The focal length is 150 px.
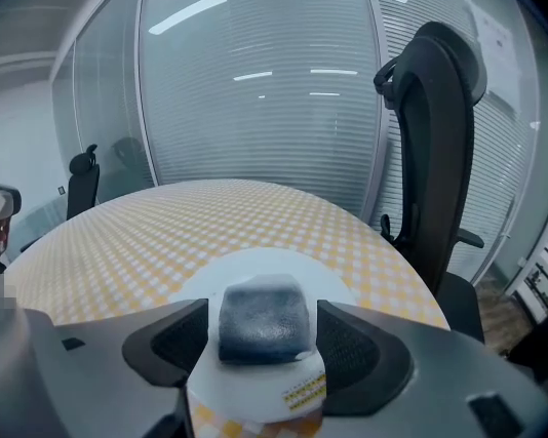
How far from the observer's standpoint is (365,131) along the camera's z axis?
488mm

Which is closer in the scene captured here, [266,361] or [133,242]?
[266,361]

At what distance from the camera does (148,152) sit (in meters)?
0.660

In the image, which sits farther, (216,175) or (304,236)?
(216,175)

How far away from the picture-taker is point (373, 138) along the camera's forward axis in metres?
0.493

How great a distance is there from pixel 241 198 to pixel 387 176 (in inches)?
21.92

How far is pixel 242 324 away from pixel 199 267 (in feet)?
0.325

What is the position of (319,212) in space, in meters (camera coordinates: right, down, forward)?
(0.086, -0.012, 0.289)

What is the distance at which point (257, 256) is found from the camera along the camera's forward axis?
0.166 m

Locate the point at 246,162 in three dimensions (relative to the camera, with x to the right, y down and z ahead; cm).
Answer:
(-11.2, -24.0, 63.0)

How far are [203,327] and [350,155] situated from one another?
64.6cm

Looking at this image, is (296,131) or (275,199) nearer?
(275,199)

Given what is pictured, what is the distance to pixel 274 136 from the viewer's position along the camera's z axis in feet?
1.846

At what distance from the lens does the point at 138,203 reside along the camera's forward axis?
37.5 cm

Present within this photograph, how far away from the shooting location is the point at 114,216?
0.299m

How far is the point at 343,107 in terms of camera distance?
1.528 ft

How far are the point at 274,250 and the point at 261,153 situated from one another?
1.723ft
